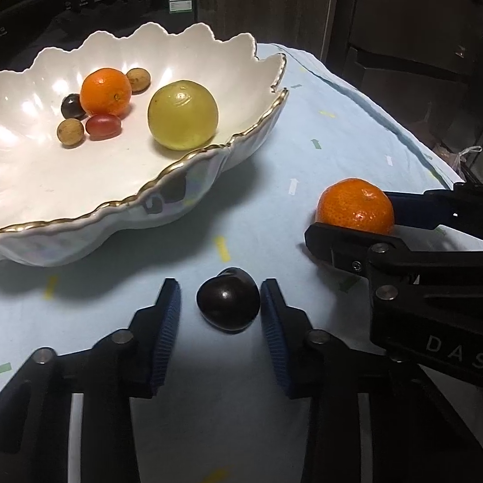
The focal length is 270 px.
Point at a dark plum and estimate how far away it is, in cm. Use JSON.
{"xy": [228, 304], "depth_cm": 10.3}
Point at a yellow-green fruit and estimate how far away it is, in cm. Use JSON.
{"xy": [183, 115], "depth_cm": 15.6}
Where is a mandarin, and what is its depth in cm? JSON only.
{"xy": [355, 206], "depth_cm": 11.8}
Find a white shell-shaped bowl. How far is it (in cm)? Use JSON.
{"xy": [15, 186], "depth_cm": 16.4}
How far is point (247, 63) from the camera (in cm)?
18.7
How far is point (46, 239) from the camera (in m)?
0.073
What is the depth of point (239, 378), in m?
0.099
